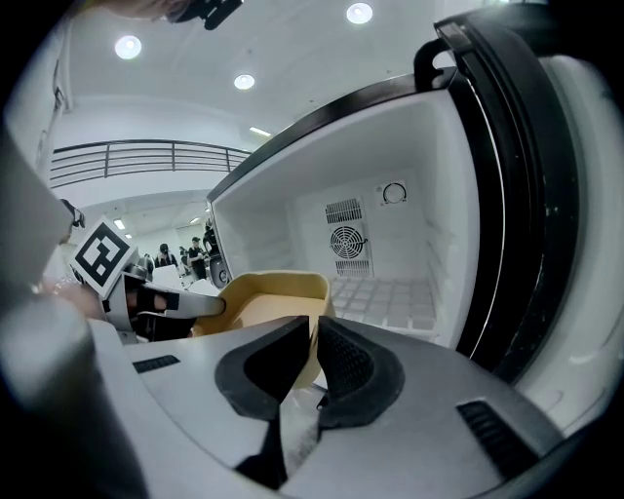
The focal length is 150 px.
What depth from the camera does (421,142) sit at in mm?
110

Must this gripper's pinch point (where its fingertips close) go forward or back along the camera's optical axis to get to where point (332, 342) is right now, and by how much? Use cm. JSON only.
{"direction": "back", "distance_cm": 2.1}

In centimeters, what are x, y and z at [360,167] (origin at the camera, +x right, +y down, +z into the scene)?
(8.1, -13.2, 22.6)

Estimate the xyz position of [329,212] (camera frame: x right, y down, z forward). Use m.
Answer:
(0.041, -0.079, 0.358)

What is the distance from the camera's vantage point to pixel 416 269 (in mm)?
271

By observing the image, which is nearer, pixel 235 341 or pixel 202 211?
pixel 235 341

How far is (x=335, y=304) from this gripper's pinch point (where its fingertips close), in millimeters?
168

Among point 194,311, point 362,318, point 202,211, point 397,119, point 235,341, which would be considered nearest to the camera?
point 235,341

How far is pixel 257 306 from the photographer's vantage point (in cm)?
18.3

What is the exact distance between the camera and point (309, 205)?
1.248 feet

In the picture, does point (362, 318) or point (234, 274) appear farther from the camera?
point (234, 274)

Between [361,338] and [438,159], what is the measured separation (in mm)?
148

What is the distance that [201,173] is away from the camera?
2.971 m

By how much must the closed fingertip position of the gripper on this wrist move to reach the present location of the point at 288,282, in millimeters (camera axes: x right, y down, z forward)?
(-23, -7, 70)

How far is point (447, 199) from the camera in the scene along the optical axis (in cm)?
9.7

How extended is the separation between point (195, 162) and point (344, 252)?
4.437 meters

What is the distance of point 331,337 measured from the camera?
8.8 centimetres

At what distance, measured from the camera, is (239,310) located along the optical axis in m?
0.181

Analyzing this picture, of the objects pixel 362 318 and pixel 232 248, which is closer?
pixel 362 318

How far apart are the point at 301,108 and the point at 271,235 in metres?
6.418

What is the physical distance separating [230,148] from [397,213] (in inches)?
199.68

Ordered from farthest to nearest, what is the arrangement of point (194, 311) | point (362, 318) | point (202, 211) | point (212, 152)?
point (202, 211) > point (212, 152) > point (362, 318) > point (194, 311)

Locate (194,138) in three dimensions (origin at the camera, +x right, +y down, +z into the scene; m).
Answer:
(-3.040, -2.736, 2.671)

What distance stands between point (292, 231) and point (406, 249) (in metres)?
0.307

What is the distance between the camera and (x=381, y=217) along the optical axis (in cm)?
29.2

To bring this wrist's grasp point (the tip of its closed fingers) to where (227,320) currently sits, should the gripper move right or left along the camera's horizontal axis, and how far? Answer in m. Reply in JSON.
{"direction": "left", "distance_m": 0.106}

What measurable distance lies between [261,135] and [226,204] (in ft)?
19.834
